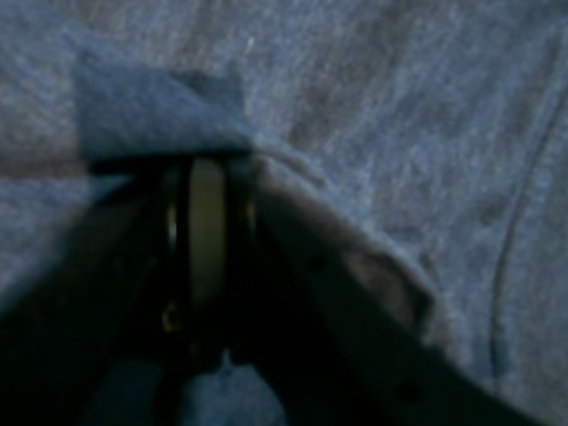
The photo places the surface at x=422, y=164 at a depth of 0.128 m.
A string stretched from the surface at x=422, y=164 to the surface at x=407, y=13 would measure 0.038 m.
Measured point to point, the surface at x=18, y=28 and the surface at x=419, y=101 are 0.094 m apart.
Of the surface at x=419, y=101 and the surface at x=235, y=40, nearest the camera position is the surface at x=235, y=40.
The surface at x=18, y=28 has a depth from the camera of 0.084 m.
